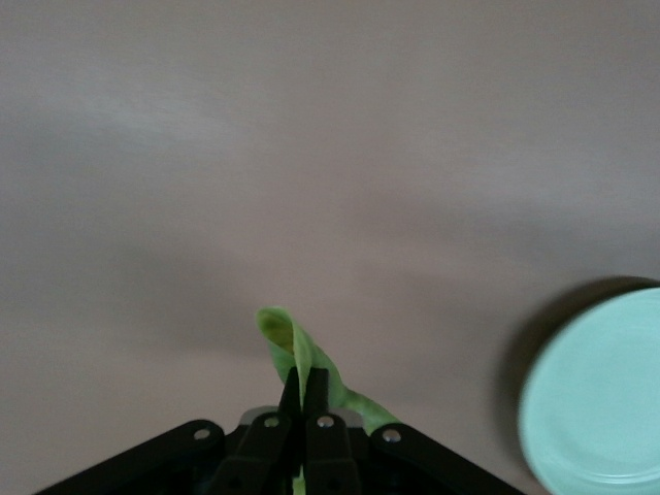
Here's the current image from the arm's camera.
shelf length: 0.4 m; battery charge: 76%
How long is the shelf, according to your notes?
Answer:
The shelf is 0.4 m long.
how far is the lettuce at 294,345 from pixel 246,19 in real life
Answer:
Roughly 237 mm.
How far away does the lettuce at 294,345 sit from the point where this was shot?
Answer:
Depth: 145 mm.
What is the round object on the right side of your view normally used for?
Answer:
Serving or holding food
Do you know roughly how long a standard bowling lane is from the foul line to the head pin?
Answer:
It is about 18.3 metres, or 60 feet, from the foul line to the head pin.
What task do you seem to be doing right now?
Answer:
Holding and moving a green, leaf-like item
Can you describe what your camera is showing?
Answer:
A black gripper holds a curled green leaf-like item above a plain greyish surface, with part of a round pale turquoise dish at the right.
